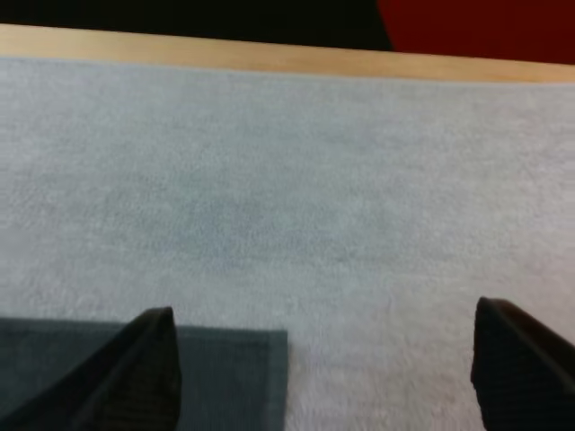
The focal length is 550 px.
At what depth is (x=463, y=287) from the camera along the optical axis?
38.2cm

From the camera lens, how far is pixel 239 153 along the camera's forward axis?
1.485ft

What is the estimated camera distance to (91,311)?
397 mm

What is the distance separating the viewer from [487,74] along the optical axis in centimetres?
47.1

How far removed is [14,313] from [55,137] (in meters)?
0.16

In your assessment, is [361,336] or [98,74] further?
[98,74]

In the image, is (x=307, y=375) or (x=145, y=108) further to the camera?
(x=145, y=108)

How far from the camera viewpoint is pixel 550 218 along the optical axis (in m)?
0.40

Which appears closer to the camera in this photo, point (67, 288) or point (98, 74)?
point (67, 288)

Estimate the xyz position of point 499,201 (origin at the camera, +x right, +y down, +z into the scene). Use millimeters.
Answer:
(154, -17, 412)

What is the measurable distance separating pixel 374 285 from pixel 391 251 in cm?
3.0

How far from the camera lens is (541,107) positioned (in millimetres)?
449

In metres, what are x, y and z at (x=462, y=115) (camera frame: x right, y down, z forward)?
(0.138, -0.089, 0.452)

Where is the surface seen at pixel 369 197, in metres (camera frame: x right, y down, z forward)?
(0.059, -0.021, 0.423)

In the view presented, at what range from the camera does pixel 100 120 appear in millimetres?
482

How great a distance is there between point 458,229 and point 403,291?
6.5 cm

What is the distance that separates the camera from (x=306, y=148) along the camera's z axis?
44.9 cm

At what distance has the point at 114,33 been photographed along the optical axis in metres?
0.53

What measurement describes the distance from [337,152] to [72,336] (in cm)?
24.3

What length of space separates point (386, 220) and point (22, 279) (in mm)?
277

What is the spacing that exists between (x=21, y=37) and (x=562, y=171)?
510mm
